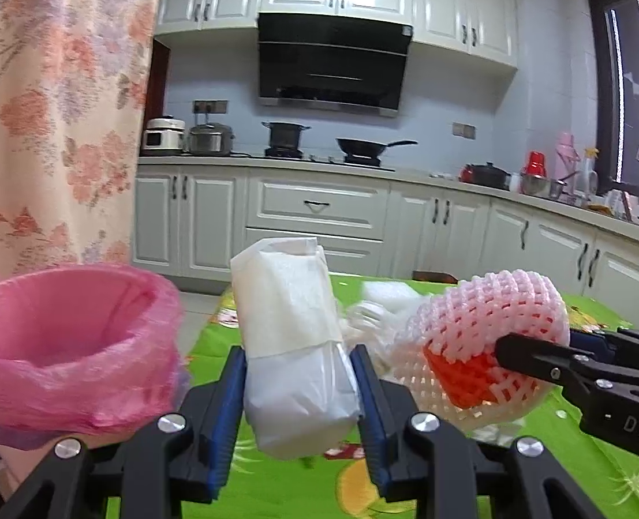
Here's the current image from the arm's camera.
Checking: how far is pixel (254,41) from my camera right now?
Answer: About 196 cm.
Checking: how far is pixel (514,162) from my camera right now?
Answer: About 192 cm.
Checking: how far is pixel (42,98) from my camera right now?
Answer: About 34 cm.
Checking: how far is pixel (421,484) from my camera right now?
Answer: About 6 cm.
